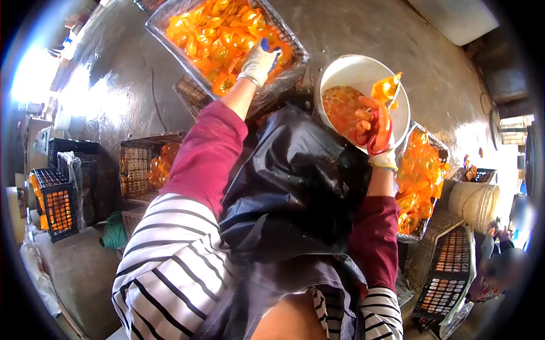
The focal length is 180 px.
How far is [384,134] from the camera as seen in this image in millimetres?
311

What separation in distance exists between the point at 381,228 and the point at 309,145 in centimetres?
23.0

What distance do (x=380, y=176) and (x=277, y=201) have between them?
0.748 feet

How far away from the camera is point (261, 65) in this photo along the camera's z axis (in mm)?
338

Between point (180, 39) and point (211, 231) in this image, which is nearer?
point (211, 231)

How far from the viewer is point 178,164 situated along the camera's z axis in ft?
0.69

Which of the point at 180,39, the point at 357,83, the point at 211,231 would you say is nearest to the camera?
the point at 211,231

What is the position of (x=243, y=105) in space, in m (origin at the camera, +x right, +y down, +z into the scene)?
(-0.058, -0.116, 0.319)

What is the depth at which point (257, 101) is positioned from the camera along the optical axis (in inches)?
19.00

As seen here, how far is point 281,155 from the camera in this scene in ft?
1.20

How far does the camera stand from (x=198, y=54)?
422 mm

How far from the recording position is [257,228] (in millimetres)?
204

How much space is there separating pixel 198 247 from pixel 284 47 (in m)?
0.58

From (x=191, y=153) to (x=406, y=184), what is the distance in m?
0.69

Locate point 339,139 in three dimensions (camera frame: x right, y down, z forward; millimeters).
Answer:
(158, -62, 393)

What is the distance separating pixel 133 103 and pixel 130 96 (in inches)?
3.22

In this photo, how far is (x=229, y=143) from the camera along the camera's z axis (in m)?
0.28

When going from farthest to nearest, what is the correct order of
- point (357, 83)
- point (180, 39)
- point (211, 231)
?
point (357, 83)
point (180, 39)
point (211, 231)

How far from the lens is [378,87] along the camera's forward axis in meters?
0.29

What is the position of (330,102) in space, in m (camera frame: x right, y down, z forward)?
(0.220, -0.242, 0.622)

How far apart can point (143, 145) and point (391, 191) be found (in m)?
1.12
